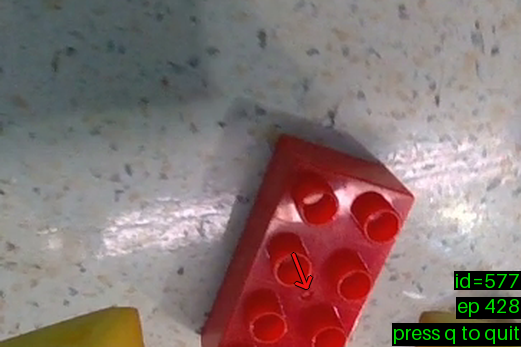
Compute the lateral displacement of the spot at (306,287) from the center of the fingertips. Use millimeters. Should be 7 mm to the right.
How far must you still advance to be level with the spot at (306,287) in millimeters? Estimated 36 mm.
